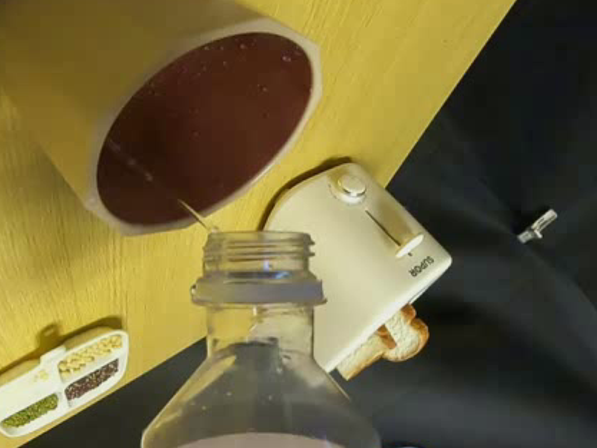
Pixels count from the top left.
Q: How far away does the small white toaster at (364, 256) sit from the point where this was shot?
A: Approximately 40.8 centimetres.
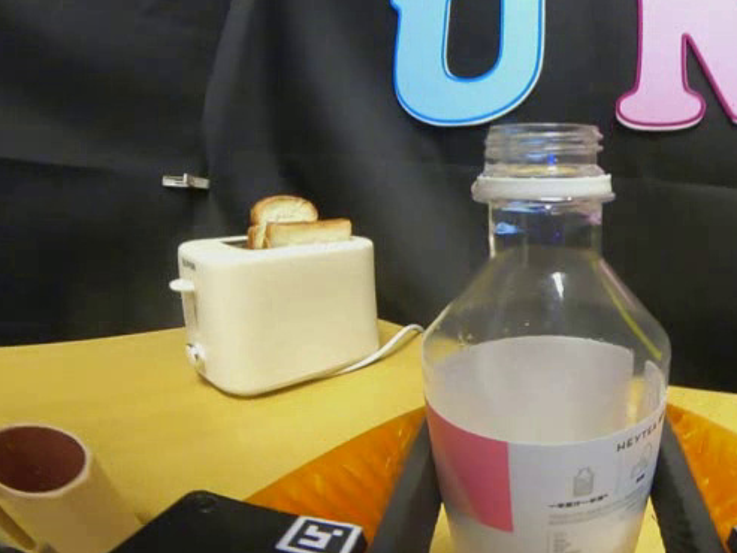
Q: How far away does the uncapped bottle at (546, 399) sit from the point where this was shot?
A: Approximately 9.3 centimetres.
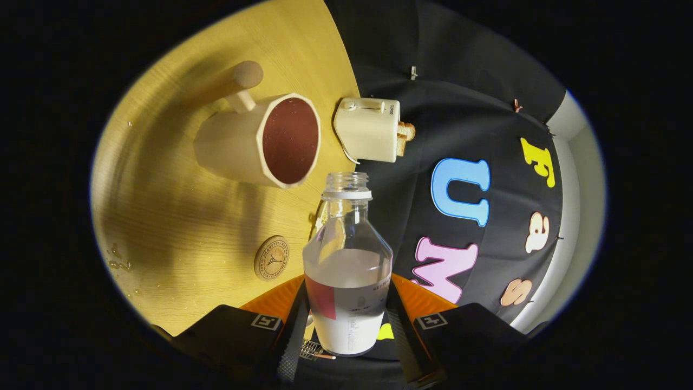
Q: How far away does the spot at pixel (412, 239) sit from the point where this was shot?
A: Approximately 64.9 centimetres.
